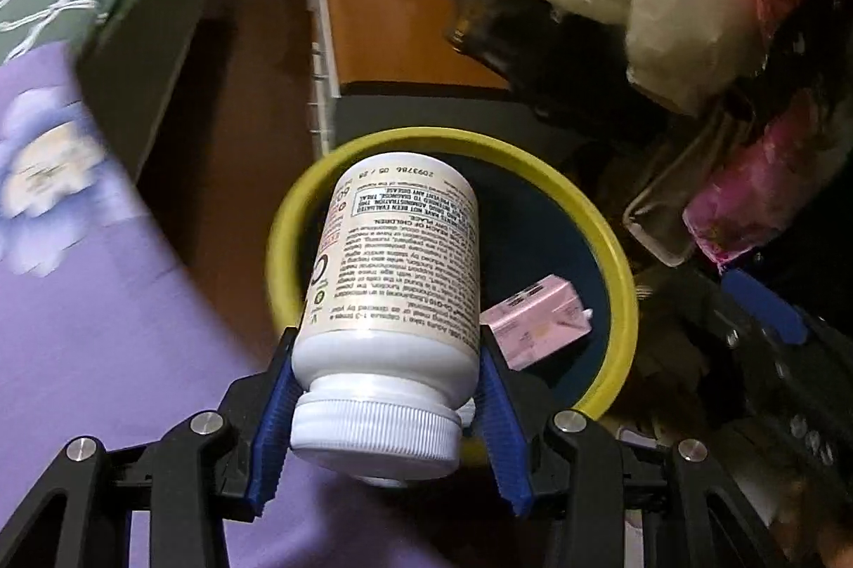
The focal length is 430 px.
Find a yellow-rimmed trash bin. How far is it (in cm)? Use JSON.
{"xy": [539, 227], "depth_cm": 32.6}
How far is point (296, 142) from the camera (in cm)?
134.6
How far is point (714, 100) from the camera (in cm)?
26.3
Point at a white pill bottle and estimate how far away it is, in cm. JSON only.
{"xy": [386, 345], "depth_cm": 8.4}
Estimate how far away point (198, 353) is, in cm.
14.9
